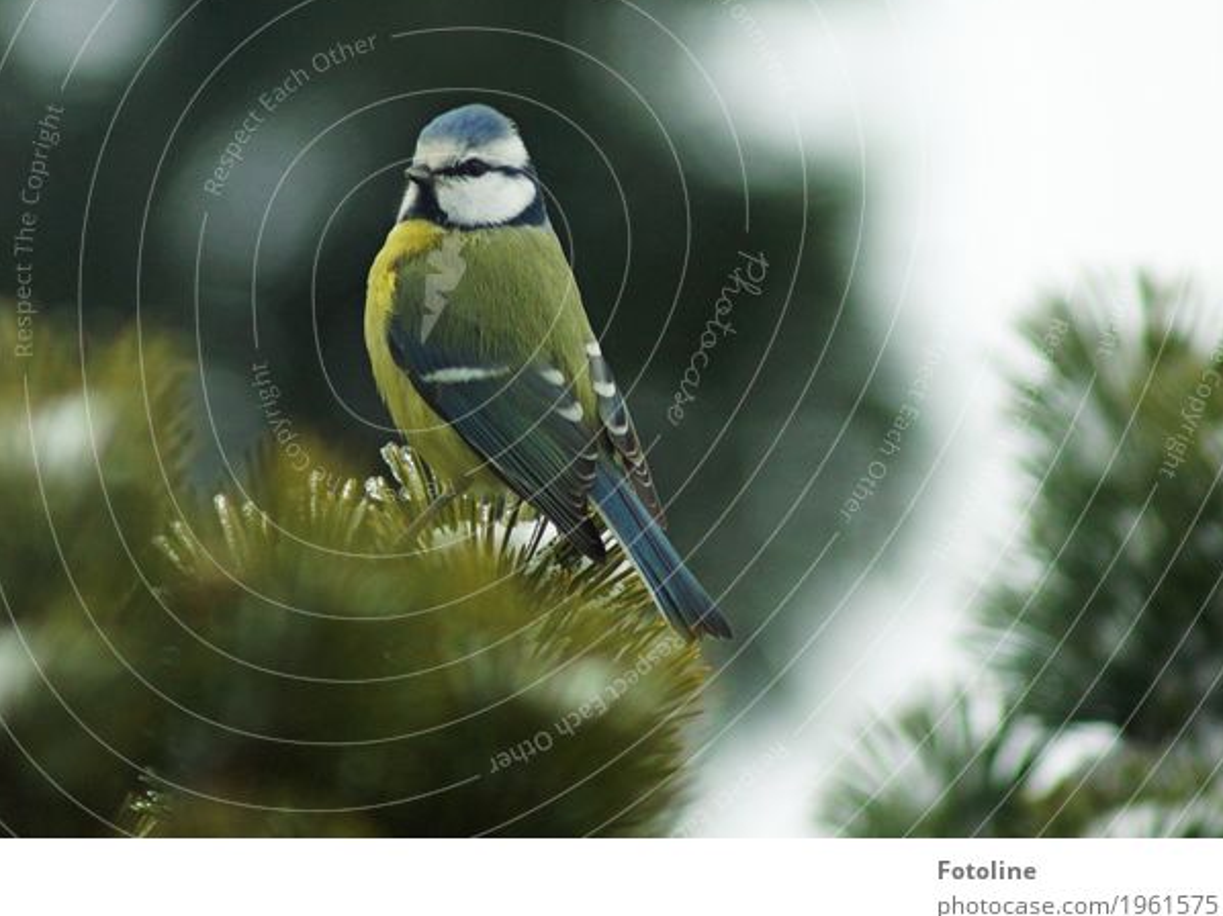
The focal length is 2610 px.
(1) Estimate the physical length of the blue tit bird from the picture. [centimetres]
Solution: 10.8 cm
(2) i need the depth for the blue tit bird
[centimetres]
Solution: 49.1 cm
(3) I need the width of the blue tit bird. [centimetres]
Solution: 4.2 cm
